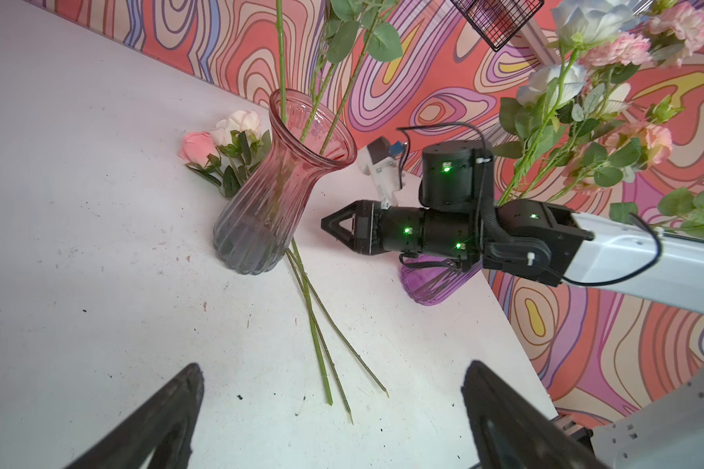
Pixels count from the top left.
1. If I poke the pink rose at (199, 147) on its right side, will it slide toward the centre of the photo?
no
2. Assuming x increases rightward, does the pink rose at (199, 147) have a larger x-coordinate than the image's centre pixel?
no
